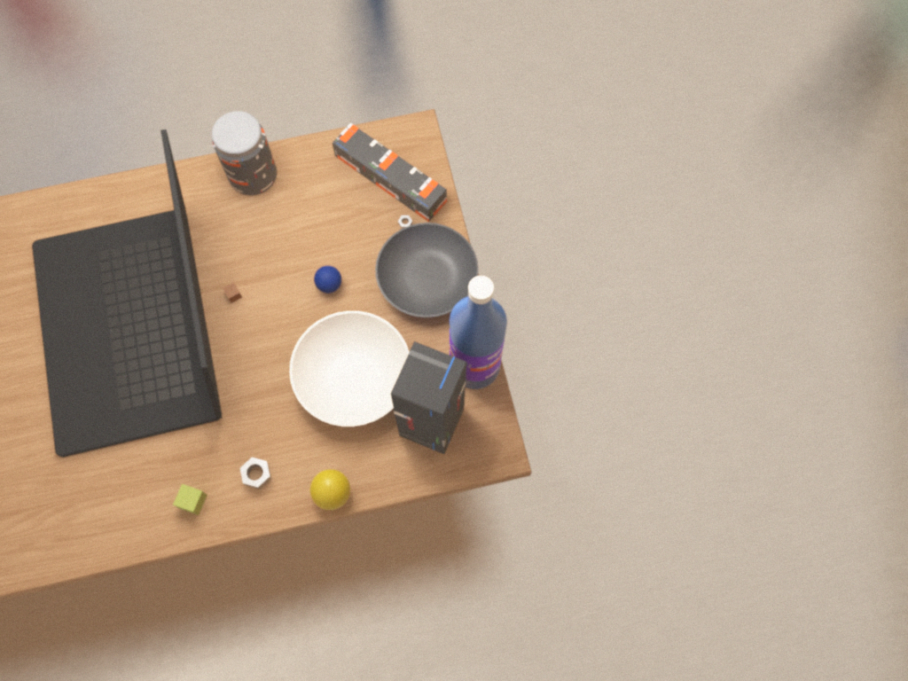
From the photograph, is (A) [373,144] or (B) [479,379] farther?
(A) [373,144]

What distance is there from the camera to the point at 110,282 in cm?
145.5

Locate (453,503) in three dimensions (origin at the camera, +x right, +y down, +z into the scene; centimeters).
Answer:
(-0.1, 34.9, 202.4)

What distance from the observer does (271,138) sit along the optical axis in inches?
91.52

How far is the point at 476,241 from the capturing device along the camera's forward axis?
2.232 meters

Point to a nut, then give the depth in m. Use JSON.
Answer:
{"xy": [249, 467], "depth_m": 1.356}

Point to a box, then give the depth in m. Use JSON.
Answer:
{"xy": [389, 172], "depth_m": 1.487}

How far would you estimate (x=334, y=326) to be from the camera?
141.0 cm

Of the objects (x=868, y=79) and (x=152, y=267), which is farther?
(x=868, y=79)

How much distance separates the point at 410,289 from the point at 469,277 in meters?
0.094

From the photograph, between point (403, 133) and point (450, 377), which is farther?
point (403, 133)

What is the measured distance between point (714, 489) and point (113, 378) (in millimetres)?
1269

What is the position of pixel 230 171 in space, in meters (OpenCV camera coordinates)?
(-0.344, -0.260, 1.451)

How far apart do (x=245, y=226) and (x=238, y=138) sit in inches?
6.05

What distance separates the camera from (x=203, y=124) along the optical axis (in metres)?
2.338

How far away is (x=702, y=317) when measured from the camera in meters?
2.169

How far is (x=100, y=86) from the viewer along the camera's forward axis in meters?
2.374

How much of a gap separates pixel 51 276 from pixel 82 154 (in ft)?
3.164

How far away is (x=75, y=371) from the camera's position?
1.406 m
